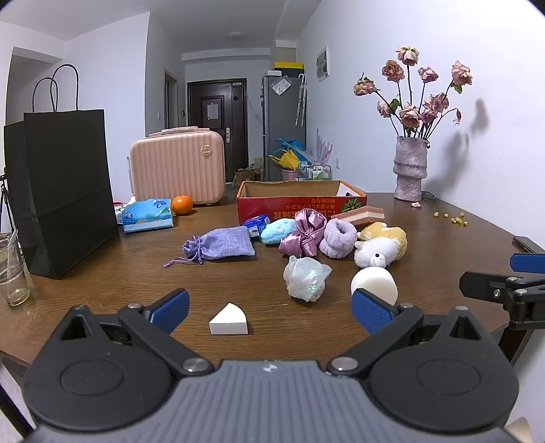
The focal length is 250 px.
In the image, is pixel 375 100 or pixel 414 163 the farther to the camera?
pixel 375 100

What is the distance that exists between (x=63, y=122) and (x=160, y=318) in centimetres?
50.9

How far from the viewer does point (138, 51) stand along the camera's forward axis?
2.148 m

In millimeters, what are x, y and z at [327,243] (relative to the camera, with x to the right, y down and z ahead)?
(102, 27, 454)

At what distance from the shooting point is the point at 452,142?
78.8 cm

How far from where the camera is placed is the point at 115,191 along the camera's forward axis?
2727mm

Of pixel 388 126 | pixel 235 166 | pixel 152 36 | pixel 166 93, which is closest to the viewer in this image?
pixel 388 126

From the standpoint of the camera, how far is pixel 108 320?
0.081m

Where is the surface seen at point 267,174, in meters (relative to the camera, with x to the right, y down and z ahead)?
(-0.046, -0.731, 3.426)

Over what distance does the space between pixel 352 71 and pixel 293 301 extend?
74.96 inches

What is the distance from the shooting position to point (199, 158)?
2.415ft

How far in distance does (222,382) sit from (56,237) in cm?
50.5

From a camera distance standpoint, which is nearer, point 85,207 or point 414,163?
point 85,207

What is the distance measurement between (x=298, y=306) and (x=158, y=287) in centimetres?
21.9

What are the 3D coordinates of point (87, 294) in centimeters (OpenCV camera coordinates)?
(-30.6, 11.0, 33.3)

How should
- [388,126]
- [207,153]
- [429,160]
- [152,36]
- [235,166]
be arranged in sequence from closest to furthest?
[207,153] → [429,160] → [388,126] → [152,36] → [235,166]

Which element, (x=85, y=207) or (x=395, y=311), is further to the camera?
(x=85, y=207)

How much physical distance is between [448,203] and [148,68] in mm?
3201

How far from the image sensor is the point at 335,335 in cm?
27.4

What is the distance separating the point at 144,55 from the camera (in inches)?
85.85

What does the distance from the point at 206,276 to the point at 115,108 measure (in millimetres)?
3005

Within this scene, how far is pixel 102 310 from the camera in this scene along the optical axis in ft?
0.988

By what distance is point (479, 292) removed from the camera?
12.7 cm
